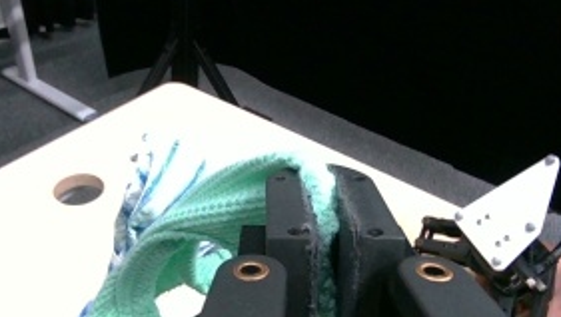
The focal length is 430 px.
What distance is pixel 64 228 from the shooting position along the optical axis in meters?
0.401

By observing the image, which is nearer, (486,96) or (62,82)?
(486,96)

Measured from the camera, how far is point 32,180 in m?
0.442

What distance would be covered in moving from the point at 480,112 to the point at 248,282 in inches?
42.86

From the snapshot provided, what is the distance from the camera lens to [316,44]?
4.124ft

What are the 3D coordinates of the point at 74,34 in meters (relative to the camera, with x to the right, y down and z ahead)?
(-1.011, -0.607, 2.138)

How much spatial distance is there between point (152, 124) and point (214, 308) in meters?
0.518

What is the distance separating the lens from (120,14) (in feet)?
4.931

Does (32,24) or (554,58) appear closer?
(554,58)

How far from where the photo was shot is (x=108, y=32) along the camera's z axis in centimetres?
151.7

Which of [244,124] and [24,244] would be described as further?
[244,124]

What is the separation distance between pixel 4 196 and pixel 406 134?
98.1cm

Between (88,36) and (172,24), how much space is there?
81.1 centimetres

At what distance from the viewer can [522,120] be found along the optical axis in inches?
38.74

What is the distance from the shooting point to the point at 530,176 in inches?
12.24

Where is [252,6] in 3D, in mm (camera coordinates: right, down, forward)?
(-87, -468, 1356)

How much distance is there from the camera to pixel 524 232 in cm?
29.5

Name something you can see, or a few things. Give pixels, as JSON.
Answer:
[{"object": "green cloth", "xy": [176, 236]}]
